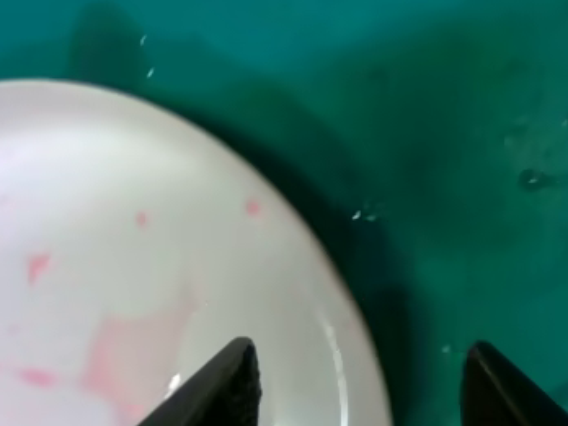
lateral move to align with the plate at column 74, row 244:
8.2cm to the left
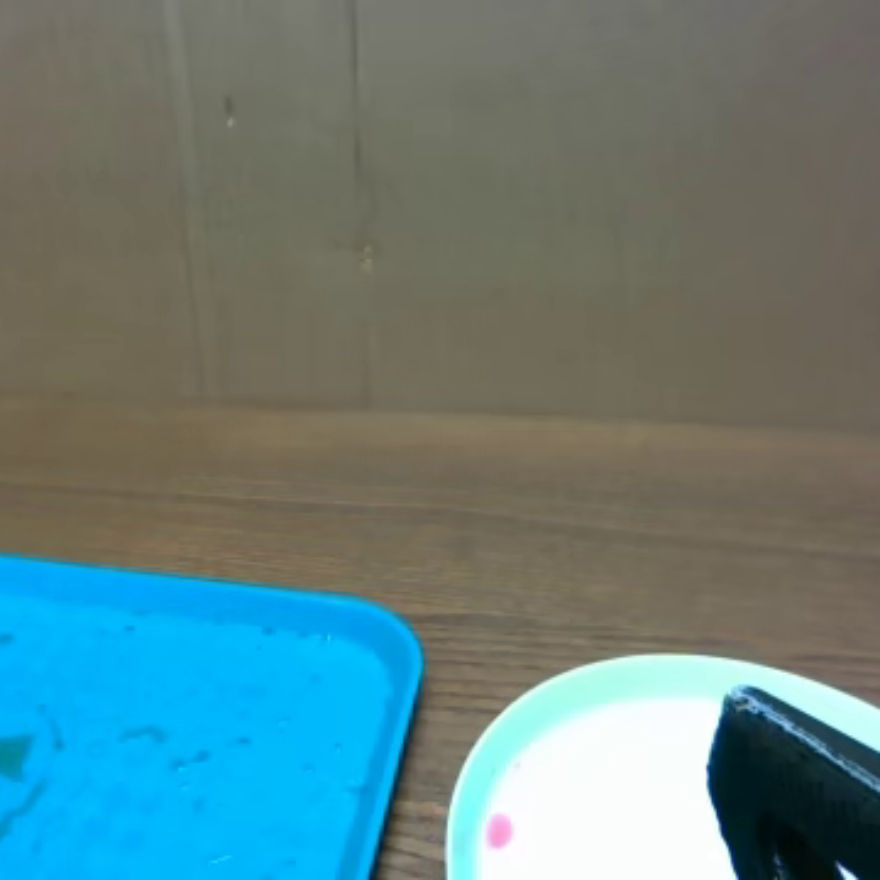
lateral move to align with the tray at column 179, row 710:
6.8cm to the left
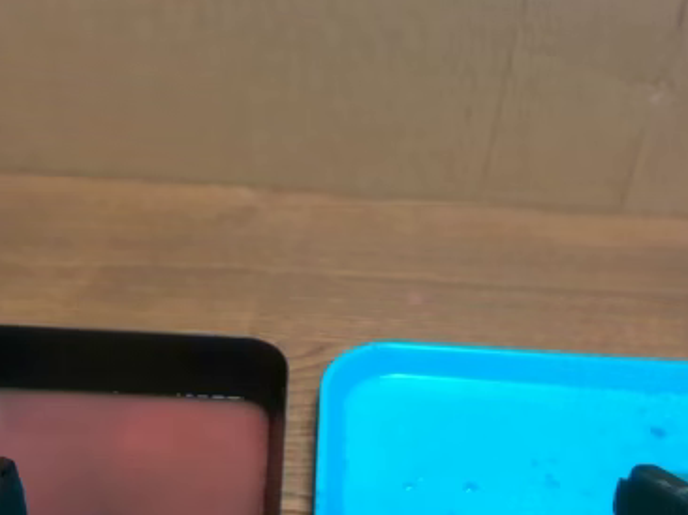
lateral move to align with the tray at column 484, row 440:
8.9cm to the right
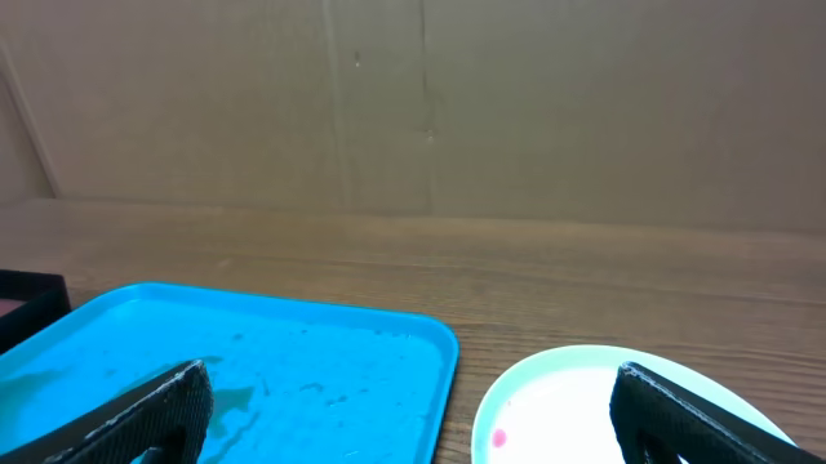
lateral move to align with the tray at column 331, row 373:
6.9cm to the left
